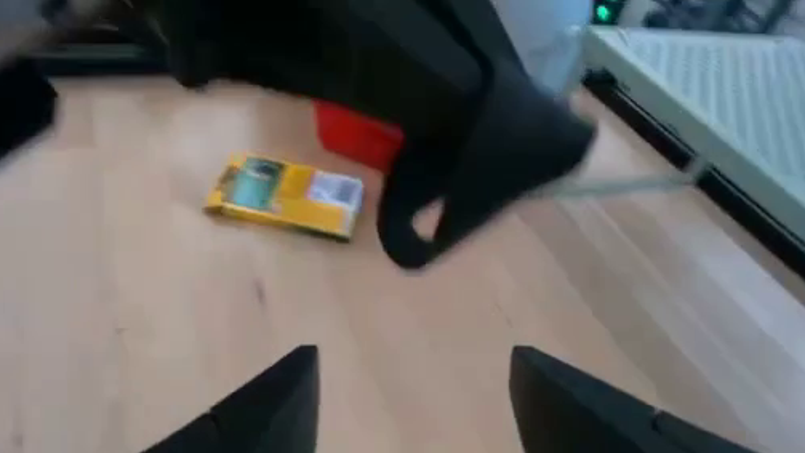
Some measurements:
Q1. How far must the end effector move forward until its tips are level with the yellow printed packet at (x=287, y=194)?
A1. About 307 mm

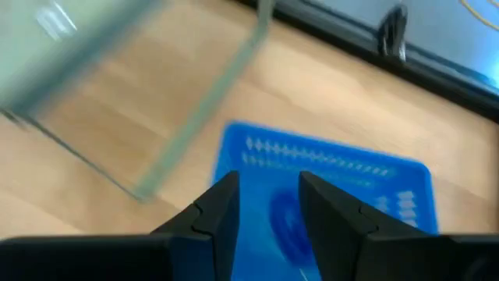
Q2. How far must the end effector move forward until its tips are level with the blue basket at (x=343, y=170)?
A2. About 92 mm

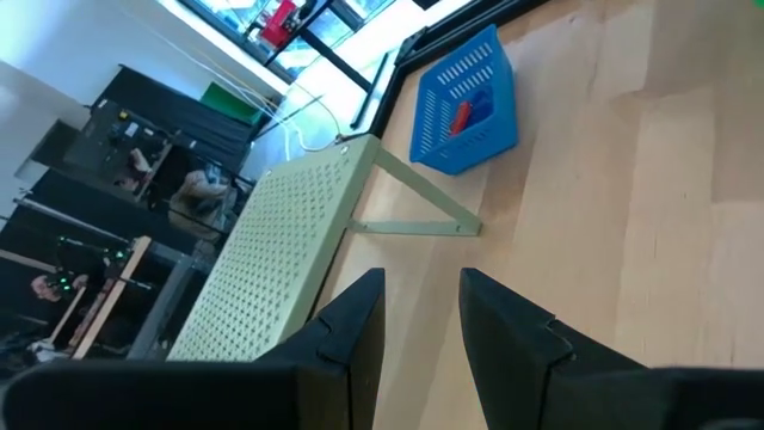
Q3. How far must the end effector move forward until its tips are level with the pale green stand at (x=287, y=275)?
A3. About 168 mm

